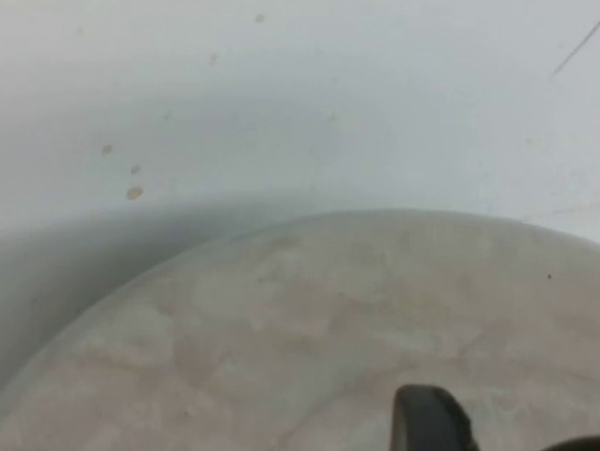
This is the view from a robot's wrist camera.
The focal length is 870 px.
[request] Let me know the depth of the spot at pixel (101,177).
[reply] Roughly 0.252 metres.
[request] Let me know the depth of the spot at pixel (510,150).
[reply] Roughly 0.315 metres.
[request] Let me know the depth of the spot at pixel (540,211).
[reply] Roughly 0.346 metres.
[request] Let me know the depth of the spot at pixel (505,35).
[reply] Roughly 0.272 metres.
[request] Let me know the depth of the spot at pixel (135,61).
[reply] Roughly 0.228 metres.
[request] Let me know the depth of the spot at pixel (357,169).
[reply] Roughly 0.296 metres.
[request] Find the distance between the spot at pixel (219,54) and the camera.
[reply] Roughly 0.238 metres.
